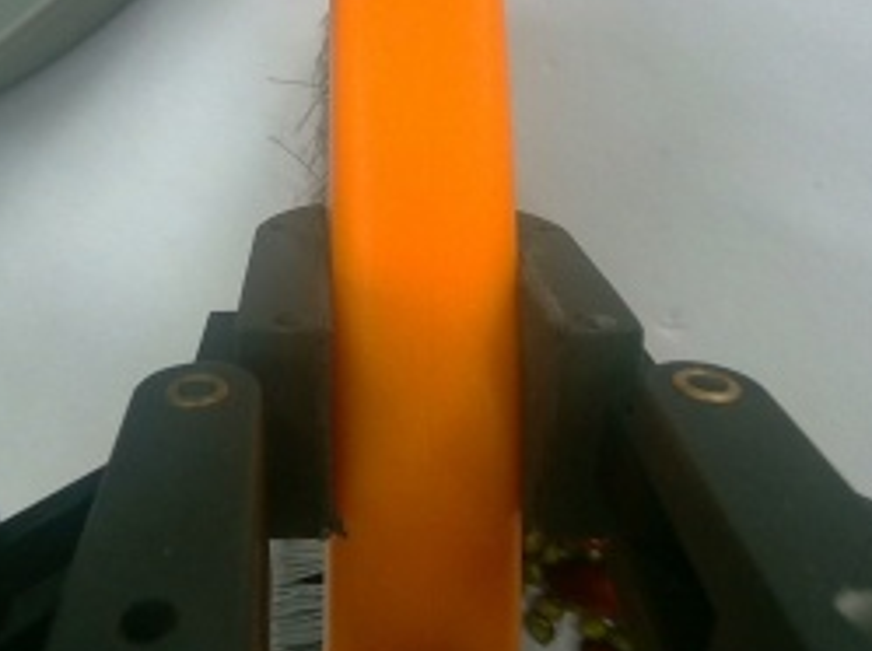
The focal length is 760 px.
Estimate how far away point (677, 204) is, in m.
0.143
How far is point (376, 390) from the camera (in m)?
0.073
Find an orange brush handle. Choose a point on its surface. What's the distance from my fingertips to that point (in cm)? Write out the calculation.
Where the fingertips would meet: pixel (408, 338), depth ≈ 11.2 cm
Orange brush handle: pixel (425, 558), depth ≈ 7.3 cm
Forward = object depth − fingertip depth = 7.3 − 11.2 = -3.9 cm
Right of the fingertips ≈ -0.1 cm
Down from the fingertips ≈ 1.8 cm
Distance = √(forward² + right² + down²) = √((-3.9)² + (-0.1)² + 1.8²) = 4.3 cm
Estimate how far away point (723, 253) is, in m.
0.140
